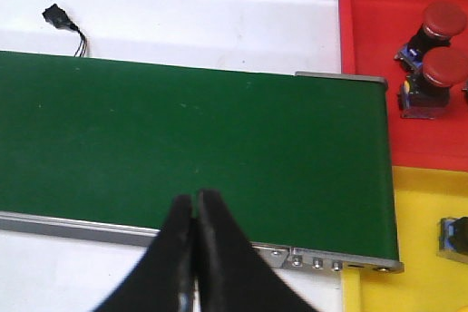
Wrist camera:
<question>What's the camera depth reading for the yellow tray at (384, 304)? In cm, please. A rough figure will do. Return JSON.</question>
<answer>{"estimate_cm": 36}</answer>
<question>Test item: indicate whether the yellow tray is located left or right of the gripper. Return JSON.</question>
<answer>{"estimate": "right"}</answer>
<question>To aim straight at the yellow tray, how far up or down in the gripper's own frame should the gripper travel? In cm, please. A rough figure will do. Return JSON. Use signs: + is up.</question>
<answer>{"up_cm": -20}</answer>
